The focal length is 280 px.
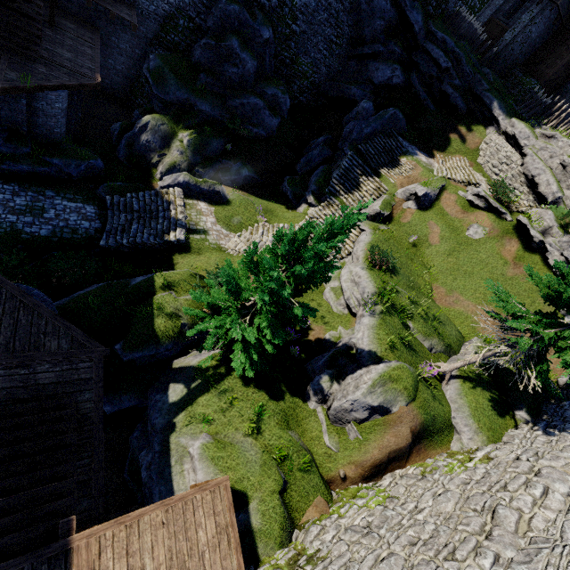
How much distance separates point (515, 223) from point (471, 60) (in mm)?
15135

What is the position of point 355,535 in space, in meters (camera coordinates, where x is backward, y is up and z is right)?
(-7.09, -6.23, 1.76)

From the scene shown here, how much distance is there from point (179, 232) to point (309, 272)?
32.0ft

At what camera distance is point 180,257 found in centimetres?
1525

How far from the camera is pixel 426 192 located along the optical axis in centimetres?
1962

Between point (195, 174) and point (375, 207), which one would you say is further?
point (195, 174)

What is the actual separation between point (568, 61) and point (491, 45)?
6664mm

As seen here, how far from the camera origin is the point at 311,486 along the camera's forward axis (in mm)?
8867

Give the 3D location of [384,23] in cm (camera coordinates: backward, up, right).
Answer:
(-2311, 2120, 805)

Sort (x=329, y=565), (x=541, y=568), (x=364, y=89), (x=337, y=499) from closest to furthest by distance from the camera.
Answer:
(x=541, y=568) < (x=329, y=565) < (x=337, y=499) < (x=364, y=89)

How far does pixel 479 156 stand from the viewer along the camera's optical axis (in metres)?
25.3

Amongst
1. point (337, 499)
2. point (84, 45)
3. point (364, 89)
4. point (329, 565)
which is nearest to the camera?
point (329, 565)

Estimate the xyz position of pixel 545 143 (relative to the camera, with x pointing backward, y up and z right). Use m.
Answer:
(-22.50, 11.14, 20.57)

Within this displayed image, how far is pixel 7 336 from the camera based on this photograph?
796cm

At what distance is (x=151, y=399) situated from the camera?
10.5 meters

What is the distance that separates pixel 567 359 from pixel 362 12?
91.5 ft

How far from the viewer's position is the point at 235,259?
15.3m

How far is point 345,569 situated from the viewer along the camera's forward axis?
6238 mm

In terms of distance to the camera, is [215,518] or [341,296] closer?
[215,518]

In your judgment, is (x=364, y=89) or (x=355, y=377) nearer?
(x=355, y=377)

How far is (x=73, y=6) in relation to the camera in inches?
717

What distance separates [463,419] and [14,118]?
24.2 m

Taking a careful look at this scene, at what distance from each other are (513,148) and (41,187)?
111 ft
